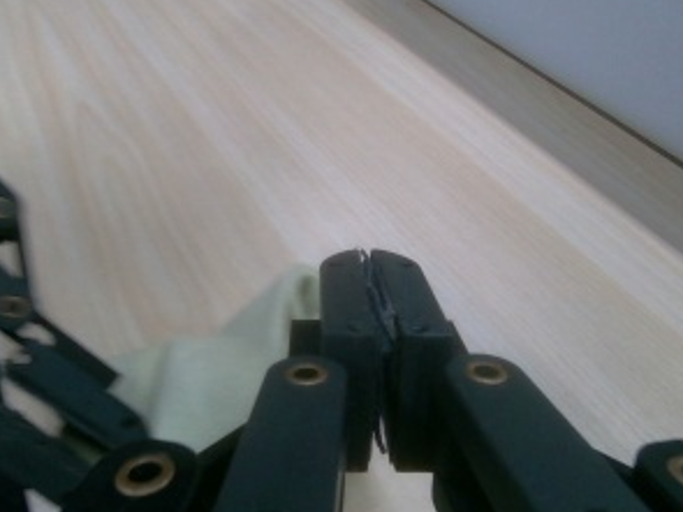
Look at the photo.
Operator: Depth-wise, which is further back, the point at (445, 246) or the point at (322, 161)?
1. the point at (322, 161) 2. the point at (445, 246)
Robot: 1
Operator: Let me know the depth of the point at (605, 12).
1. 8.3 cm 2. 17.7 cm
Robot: 2
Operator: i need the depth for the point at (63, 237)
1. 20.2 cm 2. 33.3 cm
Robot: 1
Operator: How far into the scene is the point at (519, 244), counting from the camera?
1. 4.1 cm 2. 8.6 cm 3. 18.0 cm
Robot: 3
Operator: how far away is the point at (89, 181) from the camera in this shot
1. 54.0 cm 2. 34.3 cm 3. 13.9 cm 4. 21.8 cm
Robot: 4
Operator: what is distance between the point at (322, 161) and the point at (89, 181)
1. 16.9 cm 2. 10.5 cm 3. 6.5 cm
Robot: 2
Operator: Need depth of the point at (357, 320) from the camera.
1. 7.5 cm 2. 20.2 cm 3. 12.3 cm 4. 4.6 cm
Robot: 1
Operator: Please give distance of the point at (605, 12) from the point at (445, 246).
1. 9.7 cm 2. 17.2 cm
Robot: 1
